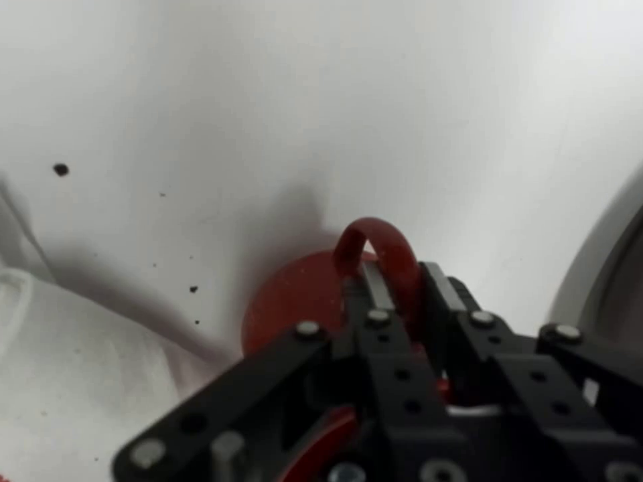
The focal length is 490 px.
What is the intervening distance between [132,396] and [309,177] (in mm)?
117

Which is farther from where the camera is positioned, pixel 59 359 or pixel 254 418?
pixel 59 359

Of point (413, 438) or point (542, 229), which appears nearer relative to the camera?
point (413, 438)

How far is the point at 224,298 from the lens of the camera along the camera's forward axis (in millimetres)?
223

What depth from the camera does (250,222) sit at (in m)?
0.210

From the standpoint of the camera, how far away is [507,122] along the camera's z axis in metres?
0.238

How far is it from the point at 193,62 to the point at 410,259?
101 mm

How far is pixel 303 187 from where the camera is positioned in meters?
0.212

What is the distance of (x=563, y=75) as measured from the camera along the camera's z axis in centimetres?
23.8

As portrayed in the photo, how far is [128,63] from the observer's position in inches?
6.43

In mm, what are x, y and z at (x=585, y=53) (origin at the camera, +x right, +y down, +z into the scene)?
(124, -89, 236)

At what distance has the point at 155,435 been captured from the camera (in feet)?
0.281

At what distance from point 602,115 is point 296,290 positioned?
189mm

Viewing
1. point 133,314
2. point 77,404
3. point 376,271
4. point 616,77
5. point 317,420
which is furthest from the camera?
point 616,77

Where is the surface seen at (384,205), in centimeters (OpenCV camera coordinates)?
(2.9, -1.7, 23.3)

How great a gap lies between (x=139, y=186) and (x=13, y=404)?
0.090 meters

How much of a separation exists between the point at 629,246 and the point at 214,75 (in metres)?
0.272

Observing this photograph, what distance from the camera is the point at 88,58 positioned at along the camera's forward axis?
0.518 ft

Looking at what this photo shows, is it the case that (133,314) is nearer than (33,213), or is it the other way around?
(33,213)

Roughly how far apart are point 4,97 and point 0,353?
8.5 cm

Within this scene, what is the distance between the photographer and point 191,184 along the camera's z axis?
192 mm

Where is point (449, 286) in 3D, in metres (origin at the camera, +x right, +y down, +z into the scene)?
(0.039, 0.014, 0.152)

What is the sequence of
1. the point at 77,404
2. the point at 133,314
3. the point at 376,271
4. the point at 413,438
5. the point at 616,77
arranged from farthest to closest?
the point at 616,77
the point at 133,314
the point at 77,404
the point at 376,271
the point at 413,438
